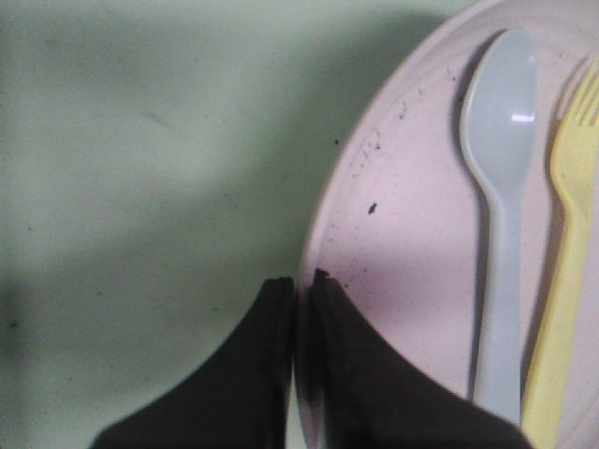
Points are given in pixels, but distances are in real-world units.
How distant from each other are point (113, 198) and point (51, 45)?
0.053m

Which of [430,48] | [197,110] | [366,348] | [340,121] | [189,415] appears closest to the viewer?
[189,415]

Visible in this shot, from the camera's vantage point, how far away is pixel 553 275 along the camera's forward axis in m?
0.208

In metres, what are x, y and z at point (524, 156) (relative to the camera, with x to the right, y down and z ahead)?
(0.090, -0.019, 0.186)

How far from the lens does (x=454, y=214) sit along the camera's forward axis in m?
0.181

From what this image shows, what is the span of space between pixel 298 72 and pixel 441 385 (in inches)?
5.70

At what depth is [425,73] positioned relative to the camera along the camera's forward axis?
16.0 centimetres

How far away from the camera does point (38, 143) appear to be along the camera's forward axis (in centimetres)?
14.6

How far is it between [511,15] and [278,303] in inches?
5.32

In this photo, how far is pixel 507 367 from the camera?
0.194 meters

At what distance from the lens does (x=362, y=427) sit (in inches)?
2.42

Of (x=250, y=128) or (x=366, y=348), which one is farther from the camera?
(x=250, y=128)

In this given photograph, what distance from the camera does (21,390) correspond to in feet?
0.454

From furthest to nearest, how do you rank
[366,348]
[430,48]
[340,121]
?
[340,121] > [430,48] > [366,348]

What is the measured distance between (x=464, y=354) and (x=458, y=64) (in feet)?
0.378

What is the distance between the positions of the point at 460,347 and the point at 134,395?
0.125 meters

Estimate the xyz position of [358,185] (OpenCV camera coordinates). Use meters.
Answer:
(0.020, -0.006, 0.153)

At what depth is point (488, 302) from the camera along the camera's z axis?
0.189m

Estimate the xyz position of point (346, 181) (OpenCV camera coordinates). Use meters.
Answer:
(0.015, -0.007, 0.147)

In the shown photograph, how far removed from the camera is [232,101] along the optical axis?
17.6 cm

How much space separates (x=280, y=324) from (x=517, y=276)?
0.135m

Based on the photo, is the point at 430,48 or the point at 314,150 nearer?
the point at 430,48

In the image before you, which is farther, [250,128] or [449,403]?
[250,128]
